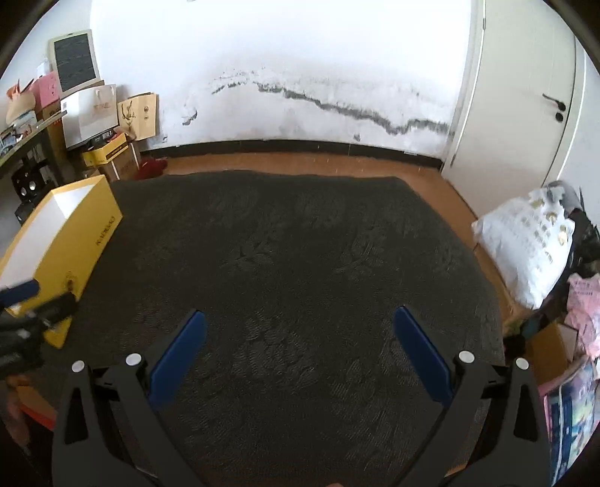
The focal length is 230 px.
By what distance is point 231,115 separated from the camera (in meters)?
1.369

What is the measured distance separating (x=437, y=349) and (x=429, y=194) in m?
1.561

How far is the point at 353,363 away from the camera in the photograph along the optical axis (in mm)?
228

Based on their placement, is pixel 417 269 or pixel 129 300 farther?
pixel 417 269

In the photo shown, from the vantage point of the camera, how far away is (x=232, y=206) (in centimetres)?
40.9

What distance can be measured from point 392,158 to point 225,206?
157.9 centimetres

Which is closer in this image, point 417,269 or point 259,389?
point 259,389

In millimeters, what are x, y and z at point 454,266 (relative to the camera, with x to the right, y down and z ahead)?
(265, 35, 333)

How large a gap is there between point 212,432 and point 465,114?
1.986m

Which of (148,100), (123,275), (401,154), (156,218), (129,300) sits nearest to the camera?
(129,300)

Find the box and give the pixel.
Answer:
(71, 240)

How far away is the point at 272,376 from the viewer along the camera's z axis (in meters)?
0.216

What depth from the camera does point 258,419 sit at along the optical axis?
0.592 feet

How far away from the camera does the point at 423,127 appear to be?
139.7cm

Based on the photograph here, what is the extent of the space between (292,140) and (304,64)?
0.563 m

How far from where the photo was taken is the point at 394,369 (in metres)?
0.221

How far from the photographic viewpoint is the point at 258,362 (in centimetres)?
22.6

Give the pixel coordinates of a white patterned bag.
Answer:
(525,240)

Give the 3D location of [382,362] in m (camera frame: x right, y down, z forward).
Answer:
(0.093, 0.134, 0.228)
